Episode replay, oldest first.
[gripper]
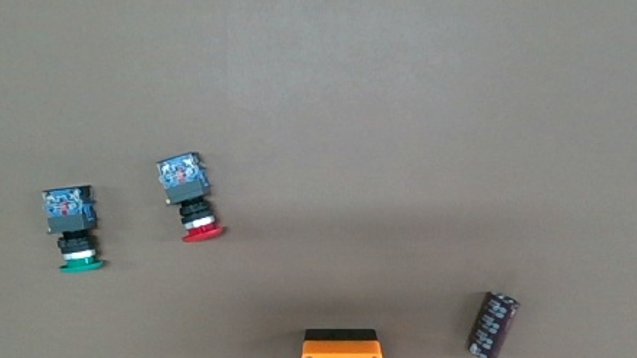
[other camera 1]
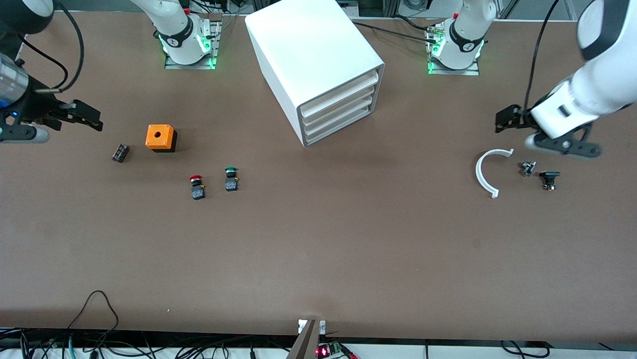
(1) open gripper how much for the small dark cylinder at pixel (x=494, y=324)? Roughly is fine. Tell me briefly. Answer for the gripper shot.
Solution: Approximately 3 centimetres.
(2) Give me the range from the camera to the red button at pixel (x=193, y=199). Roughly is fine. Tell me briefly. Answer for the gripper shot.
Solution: 51 centimetres or so.
